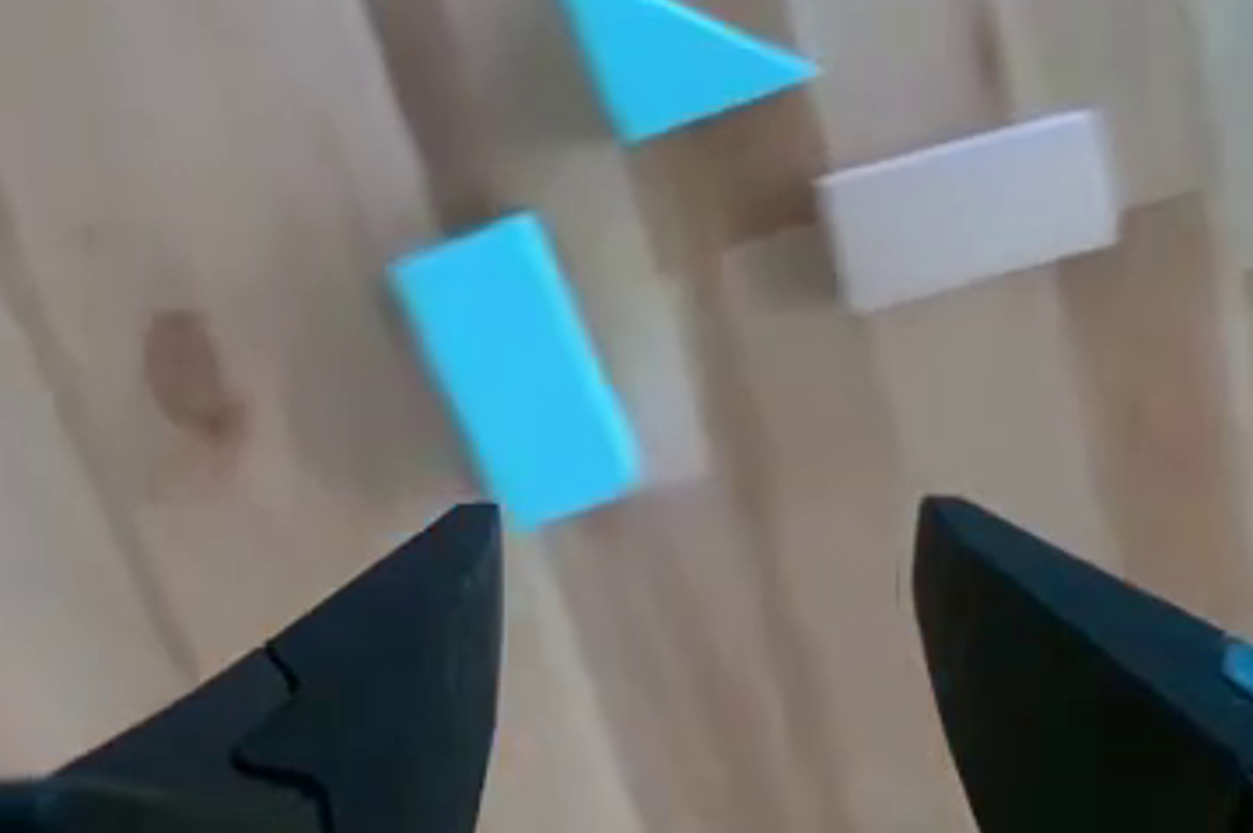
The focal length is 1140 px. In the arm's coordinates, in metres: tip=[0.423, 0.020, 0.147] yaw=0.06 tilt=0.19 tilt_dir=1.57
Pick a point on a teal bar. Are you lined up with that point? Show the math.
Teal bar: pixel (516, 365)
Going straight down, the gripper lands at: (653, 319)
Offset right in the image ~ -0.028 m
Offset up in the image ~ -0.004 m
Image right, in the arm's axes = (cos(yaw), sin(yaw)) = (cos(0.06), sin(0.06)) = (0.998, 0.060)
Image up, in the arm's axes = (-sin(yaw), cos(yaw)) = (-0.060, 0.998)
Move = offset right * image right + offset up * image up = -0.028 * (0.998, 0.060) + (-0.004) * (-0.060, 0.998) = (-0.028, -0.006) m
New position = tip + move = (0.423, 0.020) + (-0.028, -0.006) = (0.395, 0.014) m
Length of the move = sqrt((-0.028)**2 + (-0.006)**2) = 0.029 m
Lined up (within 0.02 m)? 0.029 >= 0.02, so no
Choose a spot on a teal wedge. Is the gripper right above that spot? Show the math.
Teal wedge: pixel (666, 50)
Going straight down, the gripper lands at: (653, 319)
Offset right in the image ~ 0.000 m
Offset up in the image ~ 0.057 m
Image right, in the arm's axes = (cos(yaw), sin(yaw)) = (cos(0.06), sin(0.06)) = (0.998, 0.060)
Image up, in the arm's axes = (-sin(yaw), cos(yaw)) = (-0.060, 0.998)
Move = offset right * image right + offset up * image up = 0.000 * (0.998, 0.060) + 0.057 * (-0.060, 0.998) = (-0.003, 0.057) m
New position = tip + move = (0.423, 0.020) + (-0.003, 0.057) = (0.420, 0.077) m
Length of the move = sqrt((-0.003)**2 + 0.057**2) = 0.057 m
Lined up (within 0.02 m)? 0.057 >= 0.02, so no
